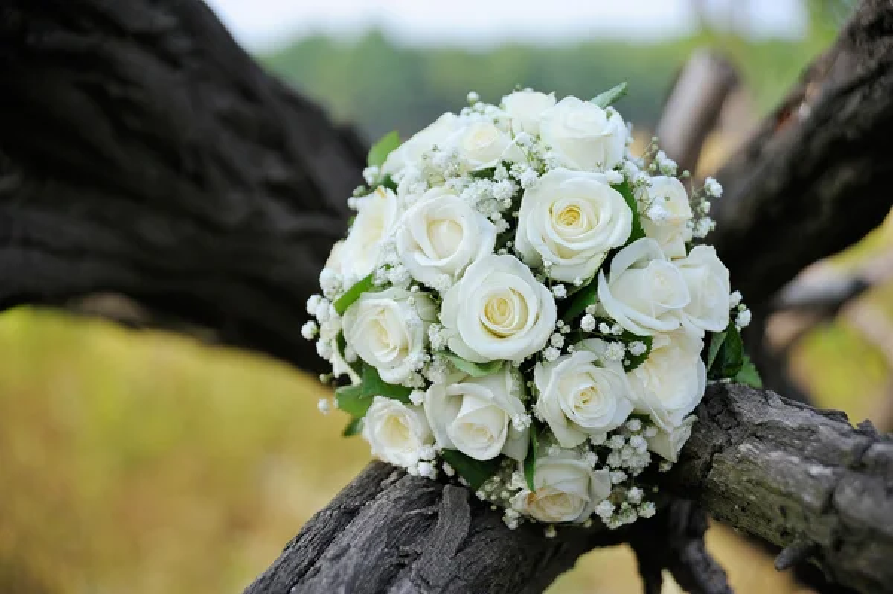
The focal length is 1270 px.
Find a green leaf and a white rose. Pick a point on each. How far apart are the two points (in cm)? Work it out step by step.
Green leaf: pixel (633, 209), depth ≈ 66.2 cm
White rose: pixel (572, 224), depth ≈ 64.9 cm
Offset across the image ≈ 3.4 cm
Depth offset = 66.2 − 64.9 = 1.3 cm
Total distance = √(offset across the image² + depth offset²) = √(3.4² + 1.3²) = 3.6 cm
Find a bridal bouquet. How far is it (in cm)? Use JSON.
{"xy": [527, 308], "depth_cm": 63.6}
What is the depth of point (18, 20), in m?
0.92
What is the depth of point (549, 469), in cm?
67.1
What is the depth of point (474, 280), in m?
0.64
